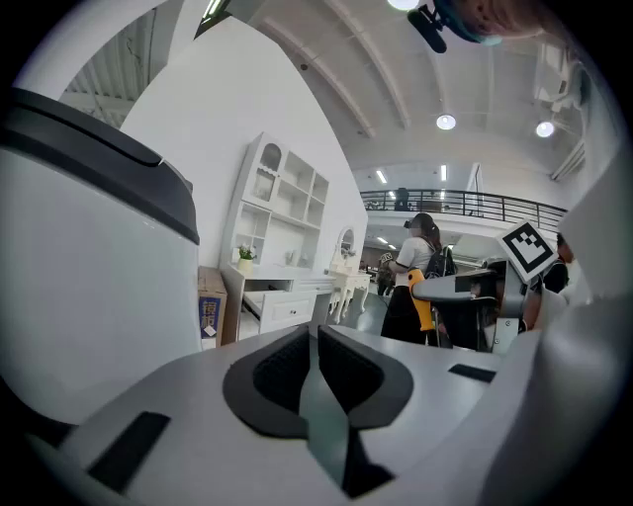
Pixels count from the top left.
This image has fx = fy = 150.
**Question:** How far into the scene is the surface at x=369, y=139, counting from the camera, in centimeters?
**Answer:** approximately 486.2 centimeters

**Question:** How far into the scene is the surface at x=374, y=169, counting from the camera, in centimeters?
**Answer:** approximately 538.2 centimeters

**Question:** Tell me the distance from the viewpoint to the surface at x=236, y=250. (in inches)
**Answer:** approximately 43.3 inches

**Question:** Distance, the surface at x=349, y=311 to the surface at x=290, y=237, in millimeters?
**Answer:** approximately 2092 millimeters

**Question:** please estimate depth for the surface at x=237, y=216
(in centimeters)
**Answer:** approximately 106.5 centimeters

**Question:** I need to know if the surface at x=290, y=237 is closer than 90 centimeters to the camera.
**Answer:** no

